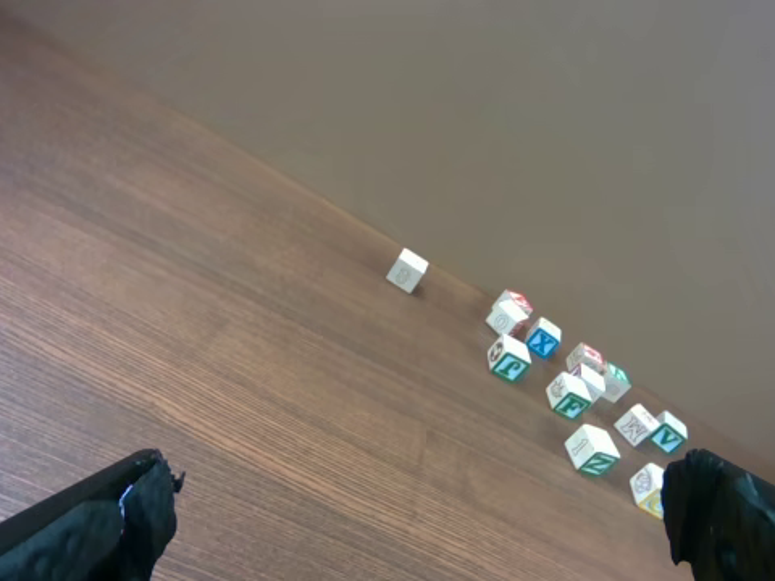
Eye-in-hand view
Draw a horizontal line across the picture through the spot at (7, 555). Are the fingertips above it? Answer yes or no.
yes

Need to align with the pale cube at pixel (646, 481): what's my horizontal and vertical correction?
19.6 cm right and 28.9 cm down

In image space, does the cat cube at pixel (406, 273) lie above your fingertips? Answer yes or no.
yes

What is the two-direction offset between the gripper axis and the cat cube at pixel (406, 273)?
2.4 cm left and 14.7 cm down

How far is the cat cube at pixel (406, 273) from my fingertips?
approx. 44.5 cm

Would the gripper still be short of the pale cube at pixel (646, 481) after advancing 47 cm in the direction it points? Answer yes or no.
no

